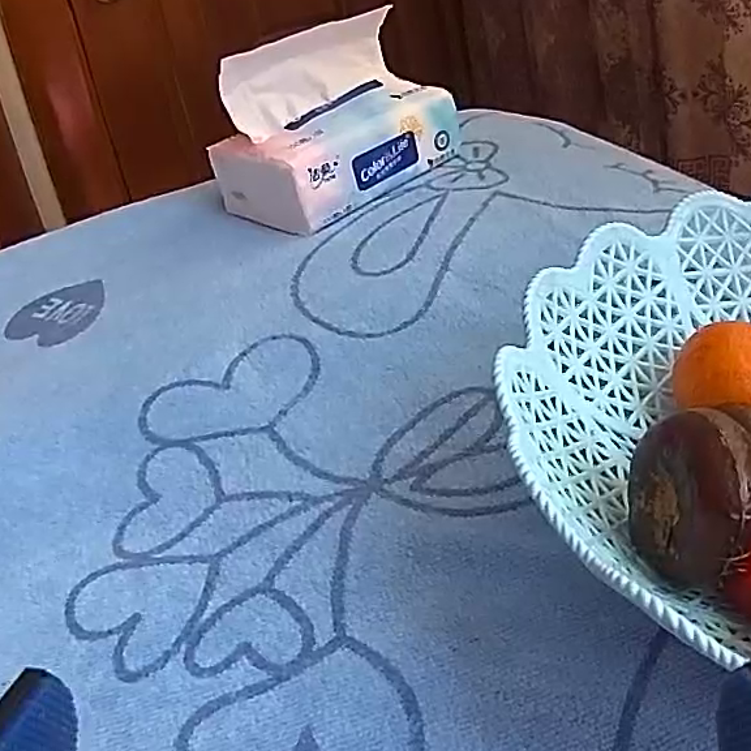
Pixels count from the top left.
Physically, between the tissue box at [299, 179] and the dark fruit at [698, 507], the wider object is the tissue box.
Toward the dark fruit at [698, 507], the tissue box at [299, 179] must move in the image in this vertical direction: down.
Horizontal move in the image needed to bring the dark fruit at [698, 507] to the tissue box at [299, 179]: left.
